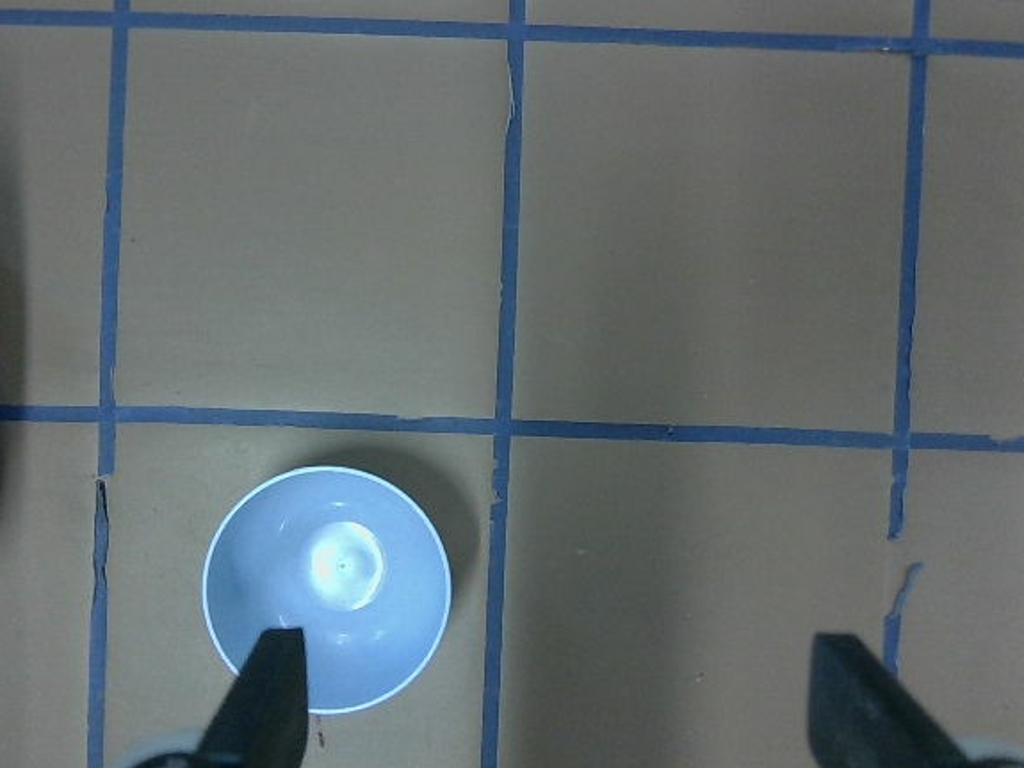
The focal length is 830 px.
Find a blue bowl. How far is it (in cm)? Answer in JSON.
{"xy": [328, 549], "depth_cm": 49.9}
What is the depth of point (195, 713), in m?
0.512
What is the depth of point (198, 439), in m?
0.509
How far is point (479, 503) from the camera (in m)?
0.506
